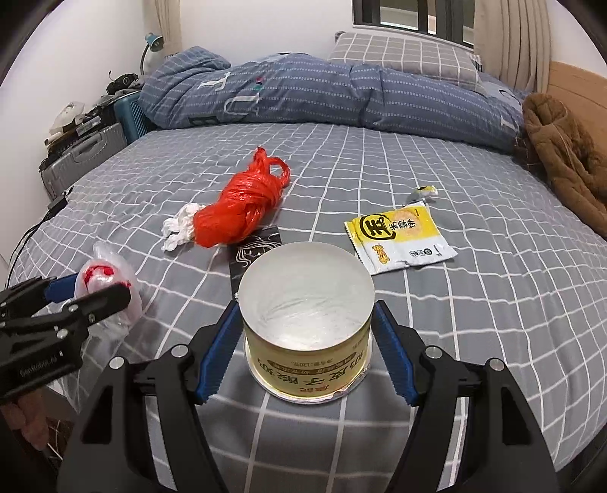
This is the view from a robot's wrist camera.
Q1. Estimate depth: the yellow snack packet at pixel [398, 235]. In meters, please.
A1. Approx. 0.243 meters.

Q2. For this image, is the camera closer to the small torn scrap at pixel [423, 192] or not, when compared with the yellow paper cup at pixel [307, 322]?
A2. No.

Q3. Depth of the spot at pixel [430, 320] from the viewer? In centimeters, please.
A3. Approx. 17.2 centimeters.

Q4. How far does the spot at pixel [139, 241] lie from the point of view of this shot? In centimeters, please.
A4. Approx. 25.3 centimeters.

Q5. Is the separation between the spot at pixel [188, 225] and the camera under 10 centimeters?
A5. No.

